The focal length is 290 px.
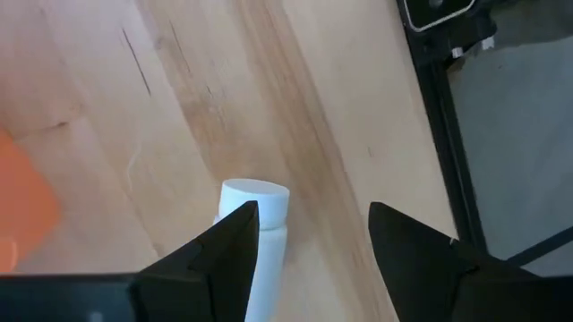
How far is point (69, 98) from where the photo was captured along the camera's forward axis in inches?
5.87

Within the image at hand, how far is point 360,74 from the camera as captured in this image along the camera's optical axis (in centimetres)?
17.4

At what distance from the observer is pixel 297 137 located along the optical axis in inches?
6.82

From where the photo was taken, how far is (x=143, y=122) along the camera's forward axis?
6.19 inches

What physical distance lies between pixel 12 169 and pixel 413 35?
0.739 ft

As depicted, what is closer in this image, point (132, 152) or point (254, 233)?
point (254, 233)

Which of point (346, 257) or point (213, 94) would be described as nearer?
point (213, 94)

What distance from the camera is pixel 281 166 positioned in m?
0.17

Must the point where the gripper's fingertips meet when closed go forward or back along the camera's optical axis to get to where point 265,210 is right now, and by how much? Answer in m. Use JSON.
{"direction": "forward", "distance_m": 0.024}

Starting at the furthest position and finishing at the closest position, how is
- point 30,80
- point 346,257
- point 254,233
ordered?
1. point 346,257
2. point 30,80
3. point 254,233

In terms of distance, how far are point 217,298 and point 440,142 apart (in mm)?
177

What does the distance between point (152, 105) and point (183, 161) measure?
3.5cm

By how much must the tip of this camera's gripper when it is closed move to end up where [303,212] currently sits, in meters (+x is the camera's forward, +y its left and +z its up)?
(0.069, 0.001, -0.011)

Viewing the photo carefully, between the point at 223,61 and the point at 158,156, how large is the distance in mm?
64

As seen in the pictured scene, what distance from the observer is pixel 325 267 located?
0.611 ft

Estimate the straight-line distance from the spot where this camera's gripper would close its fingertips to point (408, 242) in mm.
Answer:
39

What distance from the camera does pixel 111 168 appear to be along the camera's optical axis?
0.16m

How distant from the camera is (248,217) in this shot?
89 millimetres

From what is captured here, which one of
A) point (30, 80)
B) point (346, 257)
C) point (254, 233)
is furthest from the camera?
point (346, 257)

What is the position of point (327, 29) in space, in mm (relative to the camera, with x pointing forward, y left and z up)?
(167, -22, 78)

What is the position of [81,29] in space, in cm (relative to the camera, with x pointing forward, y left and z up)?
(14.7, 10.7, 6.9)

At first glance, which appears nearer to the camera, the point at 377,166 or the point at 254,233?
the point at 254,233

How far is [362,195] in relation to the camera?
18.5 cm

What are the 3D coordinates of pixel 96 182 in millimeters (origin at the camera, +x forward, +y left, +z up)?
(156, 104, -10)

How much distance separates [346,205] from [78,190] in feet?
0.50

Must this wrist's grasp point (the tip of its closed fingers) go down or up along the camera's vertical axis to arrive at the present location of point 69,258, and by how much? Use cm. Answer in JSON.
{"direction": "down", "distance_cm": 3.2}
